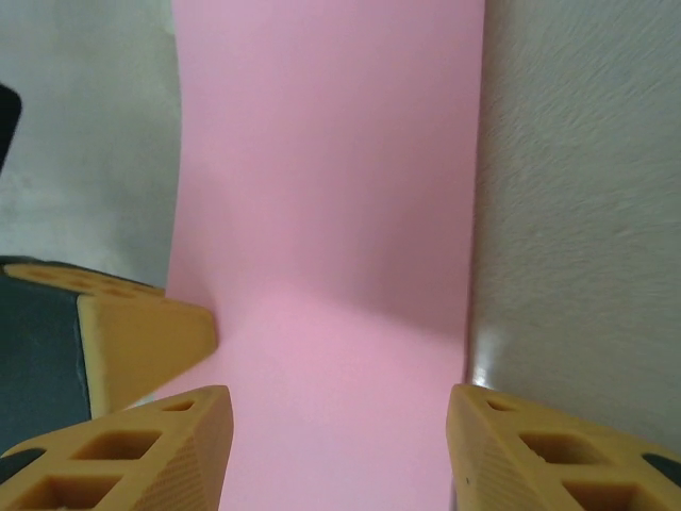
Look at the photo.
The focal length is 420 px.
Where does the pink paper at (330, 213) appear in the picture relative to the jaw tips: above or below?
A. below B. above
B
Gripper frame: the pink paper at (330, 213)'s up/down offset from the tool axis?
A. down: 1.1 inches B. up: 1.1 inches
B
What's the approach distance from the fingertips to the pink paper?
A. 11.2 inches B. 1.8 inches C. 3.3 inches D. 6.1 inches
B
